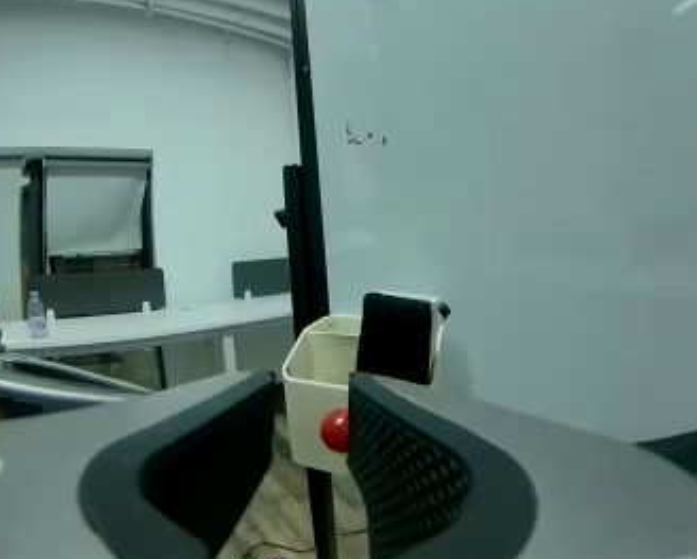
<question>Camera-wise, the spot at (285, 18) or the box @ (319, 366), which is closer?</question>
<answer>the box @ (319, 366)</answer>
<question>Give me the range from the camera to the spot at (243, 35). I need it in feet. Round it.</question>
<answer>7 ft</answer>
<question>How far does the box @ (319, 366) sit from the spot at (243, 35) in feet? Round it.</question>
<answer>9 ft</answer>
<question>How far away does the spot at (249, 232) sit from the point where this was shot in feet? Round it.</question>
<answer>7 ft</answer>
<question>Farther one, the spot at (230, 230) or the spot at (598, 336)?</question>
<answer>the spot at (230, 230)</answer>
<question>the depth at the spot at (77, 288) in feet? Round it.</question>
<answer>5 ft</answer>
